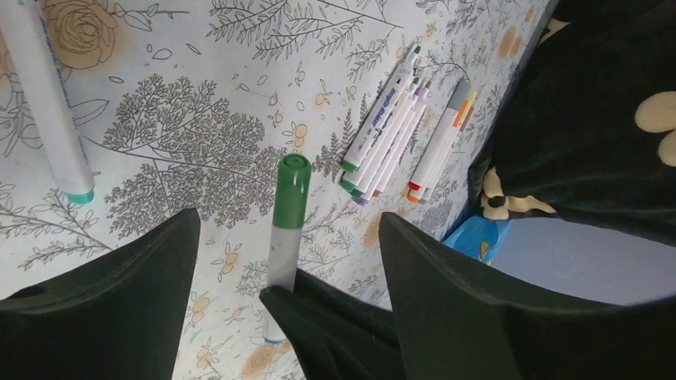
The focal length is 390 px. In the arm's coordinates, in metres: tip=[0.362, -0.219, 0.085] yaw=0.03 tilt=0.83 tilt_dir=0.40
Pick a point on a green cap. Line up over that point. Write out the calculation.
Green cap: pixel (293, 178)
Spot straight below the gripper: (284, 212)
Gap right in the image ≈ 0.003 m
Gap up in the image ≈ 0.016 m
Image right, in the arm's axes = (cos(yaw), sin(yaw)) = (cos(0.03), sin(0.03)) = (1.000, 0.030)
Image up, in the arm's axes = (-sin(yaw), cos(yaw)) = (-0.030, 1.000)
Move = gap right · image right + gap up · image up = 0.003 · (1.000, 0.030) + 0.016 · (-0.030, 1.000) = (0.003, 0.016) m
Goal = tip + move = (0.362, -0.219) + (0.003, 0.016) = (0.365, -0.203) m
Distance to move = √(0.003² + 0.016²) = 0.016 m
Lined up before moving (within 0.02 m)? 0.016 < 0.02, so yes
